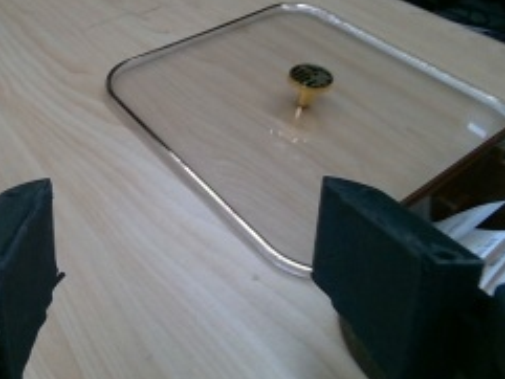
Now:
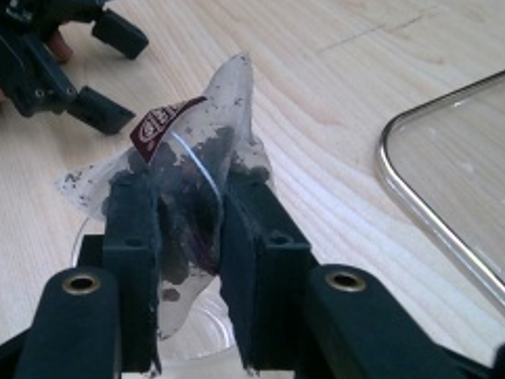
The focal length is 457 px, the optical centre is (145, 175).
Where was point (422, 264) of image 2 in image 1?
[124, 147]
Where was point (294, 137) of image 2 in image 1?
[51, 82]
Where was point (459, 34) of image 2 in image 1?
[183, 16]
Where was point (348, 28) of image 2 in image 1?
[107, 14]
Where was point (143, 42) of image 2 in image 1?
out of view
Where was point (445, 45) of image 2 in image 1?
[171, 22]
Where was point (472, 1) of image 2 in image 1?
out of view
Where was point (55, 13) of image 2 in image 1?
out of view
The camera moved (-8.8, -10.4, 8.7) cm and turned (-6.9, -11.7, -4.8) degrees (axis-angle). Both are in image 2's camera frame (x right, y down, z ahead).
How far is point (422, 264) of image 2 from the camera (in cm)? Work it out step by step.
Same point in image 1: (124, 147)
Lens distortion: small
Corrected for the turn = (124, 147) rotated by (6.9, 11.7, 4.8) degrees = (223, 93)
Shift in x = 223 − 422 = -199 px
Pixels from centre = 223 − 145 = 78 px
Depth = (focal length × move right − pixels from centre × move ahead) / shift = (457 × (-8.8) − 78 × 8.7) / (-199) = (-4021.6 − 678.6) / (-199) = -4700.2 / (-199) = 23.6 cm
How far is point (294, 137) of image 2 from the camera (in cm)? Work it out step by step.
Same point in image 1: (51, 82)
Lens distortion: small
Corrected for the turn = (51, 82) rotated by (6.9, 11.7, 4.8) degrees = (155, 21)
Shift in x = 155 − 294 = -139 px
Pixels from centre = 155 − 145 = 10 px
Depth = (focal length × move right − pixels from centre × move ahead) / shift = (457 × (-8.8) − 10 × 8.7) / (-139) = (-4021.6 − 87) / (-139) = -4108.6 / (-139) = 29.6 cm
